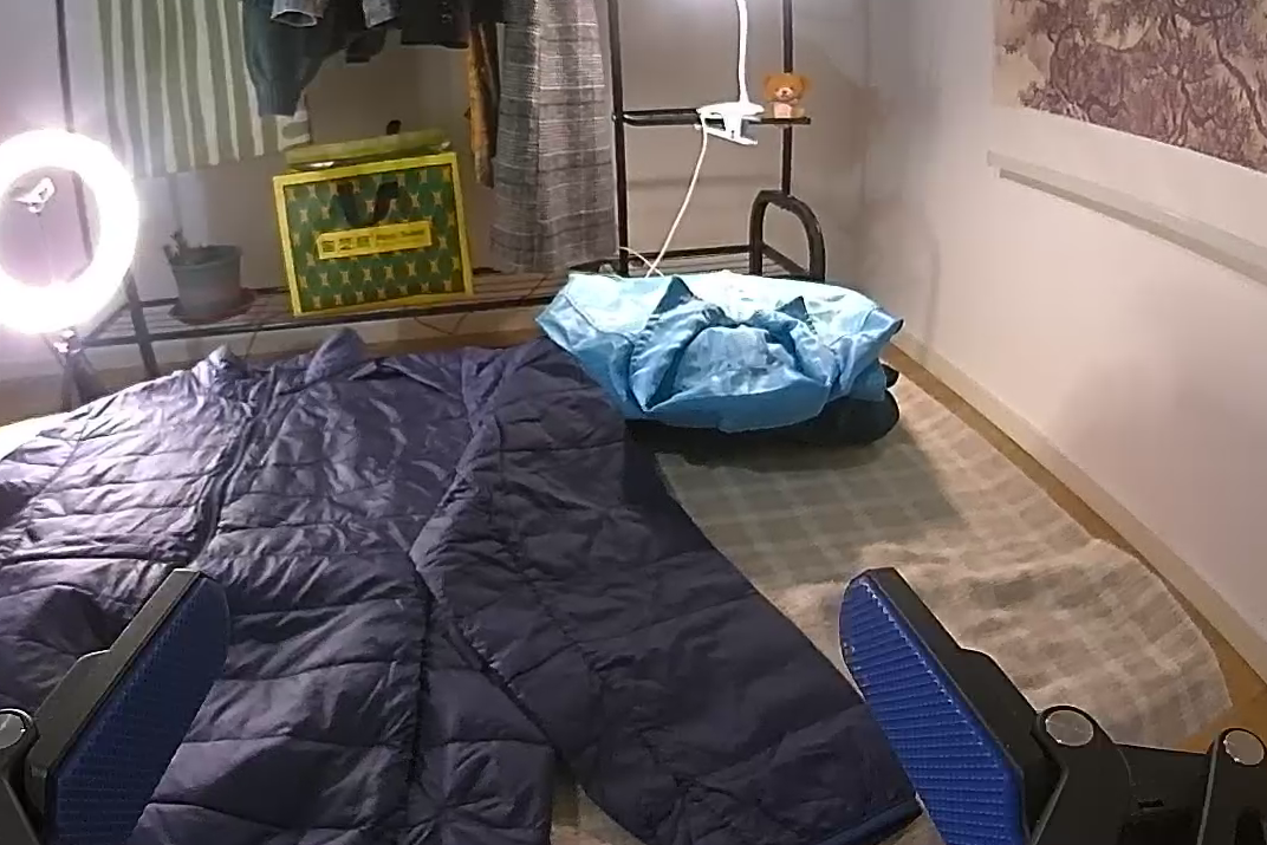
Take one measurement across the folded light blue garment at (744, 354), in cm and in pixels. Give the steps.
Physical size ≈ 31.0 cm
Opposite edges: (543, 333), (882, 369)
Size in pixels = √((882 − 543)² + (369 − 333)²) = 341 px
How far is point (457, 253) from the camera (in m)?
1.295
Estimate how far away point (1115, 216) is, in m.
0.842
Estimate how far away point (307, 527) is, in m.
0.527
